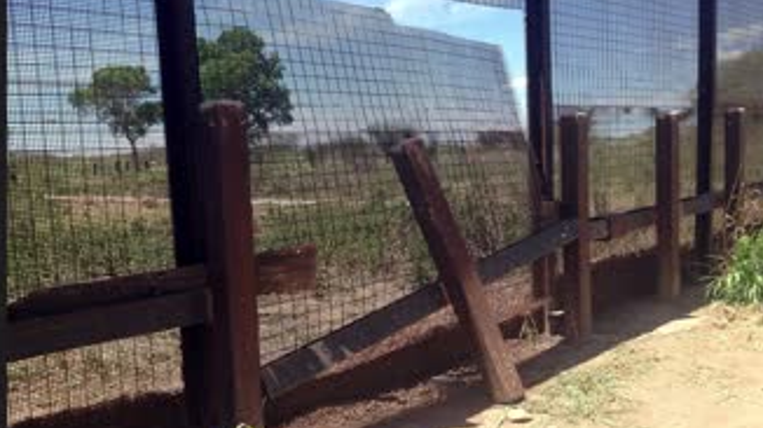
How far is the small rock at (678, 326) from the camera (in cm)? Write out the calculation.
Opposite edges: (653, 331), (702, 319)
Physical size: about 32.9 cm
Size in the image = sqrt((702 - 653)^2 + (331 - 319)^2) = 50 px
Focal length: about 970 px
Depth = focal length * physical size / size in the image = 970 * 32.9 / 50 = 638.3 cm
